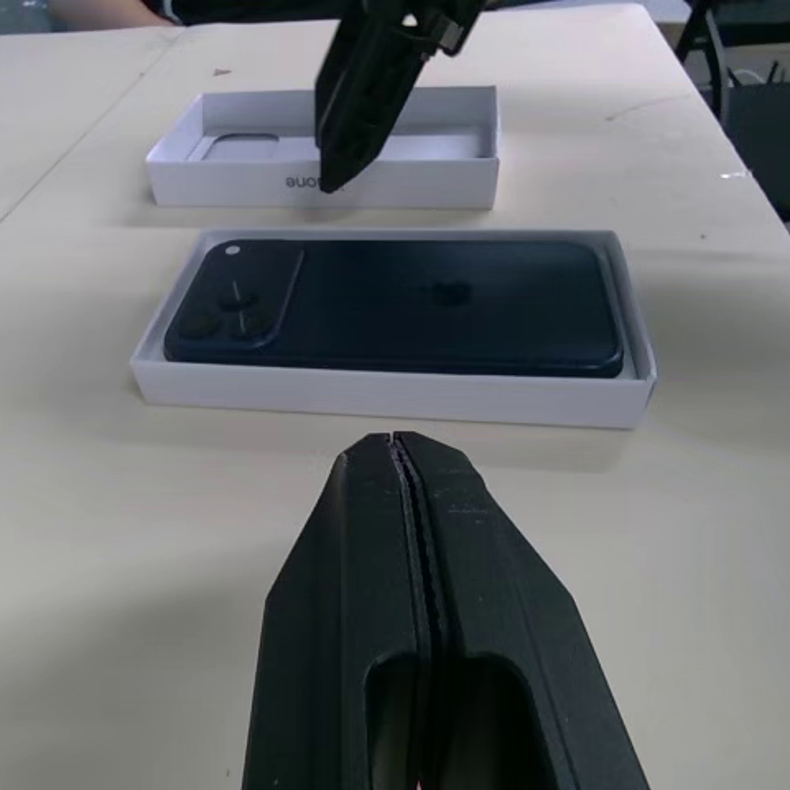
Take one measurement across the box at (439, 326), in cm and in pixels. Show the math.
True size ≈ 17.3 cm
Endpoints: (152, 322), (646, 330)
Size in pixels = √((646 - 152)² + (330 - 322)²) = 494 px
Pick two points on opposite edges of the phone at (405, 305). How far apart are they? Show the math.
True size ≈ 15.4 cm
Endpoints: (182, 300), (615, 310)
Size in pixels = √((615 - 182)² + (310 - 300)²) = 433 px
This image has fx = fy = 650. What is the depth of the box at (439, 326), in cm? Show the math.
Distance = focal length · true size / size in pixels = 650 · 17.3 / 494 = 22.8 cm
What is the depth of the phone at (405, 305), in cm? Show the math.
Distance = focal length · true size / size in pixels = 650 · 15.4 / 433 = 23.1 cm
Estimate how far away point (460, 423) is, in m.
0.215
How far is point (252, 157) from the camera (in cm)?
36.8
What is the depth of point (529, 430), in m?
0.210
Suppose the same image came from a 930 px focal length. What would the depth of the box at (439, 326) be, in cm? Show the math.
Distance = focal length · true size / size in pixels = 930 · 17.3 / 494 = 32.6 cm
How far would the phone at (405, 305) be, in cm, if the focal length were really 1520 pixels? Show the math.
Distance = focal length · true size / size in pixels = 1520 · 15.4 / 433 = 54.1 cm
